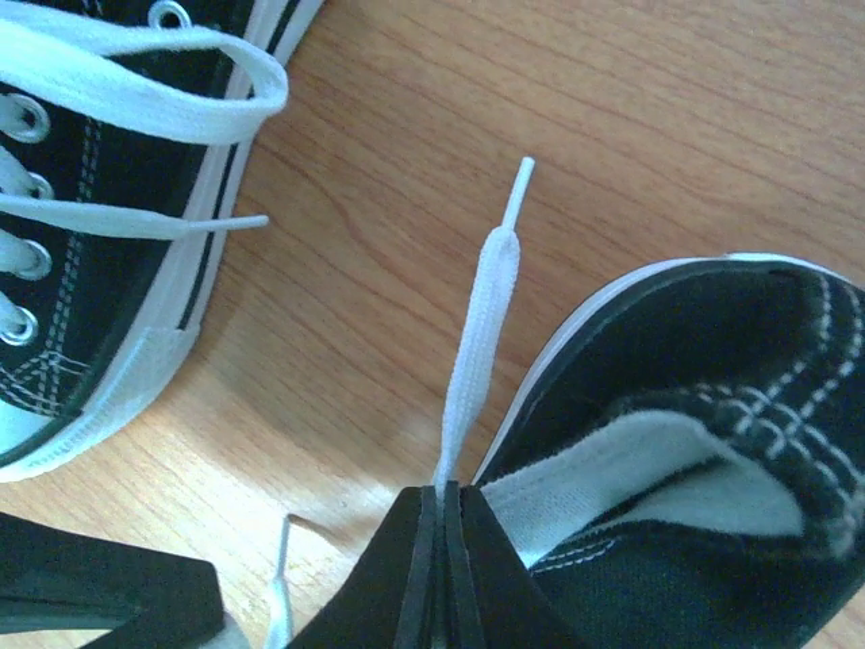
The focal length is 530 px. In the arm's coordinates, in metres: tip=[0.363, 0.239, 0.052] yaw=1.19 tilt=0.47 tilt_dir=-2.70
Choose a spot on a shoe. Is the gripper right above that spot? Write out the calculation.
Shoe: at (130, 118)
Spot straight below the gripper: (486, 449)
Error right in the picture: about -0.051 m
Error up in the picture: about 0.069 m
Picture right, in the arm's axes = (cos(yaw), sin(yaw)) = (cos(1.19), sin(1.19)) = (0.372, 0.928)
Picture up, in the arm's axes = (-sin(yaw), cos(yaw)) = (-0.928, 0.372)
Move = error right * picture right + error up * picture up = -0.051 * (0.372, 0.928) + 0.069 * (-0.928, 0.372) = (-0.083, -0.022) m
Goal = tip + move = (0.363, 0.239) + (-0.083, -0.022) = (0.280, 0.217) m
Length of the move = sqrt((-0.083)^2 + (-0.022)^2) = 0.086 m
Lined up (within 0.02 m)? 0.086 >= 0.02, so no
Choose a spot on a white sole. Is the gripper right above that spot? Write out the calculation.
White sole: at (614, 290)
Spot straight below the gripper: (486, 449)
Error right in the picture: about 0.027 m
Error up in the picture: about 0.039 m
Picture right, in the arm's axes = (cos(yaw), sin(yaw)) = (cos(1.19), sin(1.19)) = (0.372, 0.928)
Picture up, in the arm's axes = (-sin(yaw), cos(yaw)) = (-0.928, 0.372)
Move = error right * picture right + error up * picture up = 0.027 * (0.372, 0.928) + 0.039 * (-0.928, 0.372) = (-0.026, 0.040) m
Goal = tip + move = (0.363, 0.239) + (-0.026, 0.040) = (0.337, 0.279) m
Length of the move = sqrt((-0.026)^2 + 0.040^2) = 0.048 m
Lined up (within 0.02 m)? 0.048 >= 0.02, so no
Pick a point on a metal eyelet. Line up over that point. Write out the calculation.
Metal eyelet: at (16, 338)
Spot straight below the gripper: (486, 449)
Error right in the picture: about -0.111 m
Error up in the picture: about 0.024 m
Picture right, in the arm's axes = (cos(yaw), sin(yaw)) = (cos(1.19), sin(1.19)) = (0.372, 0.928)
Picture up, in the arm's axes = (-sin(yaw), cos(yaw)) = (-0.928, 0.372)
Move = error right * picture right + error up * picture up = -0.111 * (0.372, 0.928) + 0.024 * (-0.928, 0.372) = (-0.064, -0.094) m
Goal = tip + move = (0.363, 0.239) + (-0.064, -0.094) = (0.299, 0.145) m
Length of the move = sqrt((-0.064)^2 + (-0.094)^2) = 0.114 m
Lined up before the move (within 0.02 m)? 0.114 >= 0.02, so no
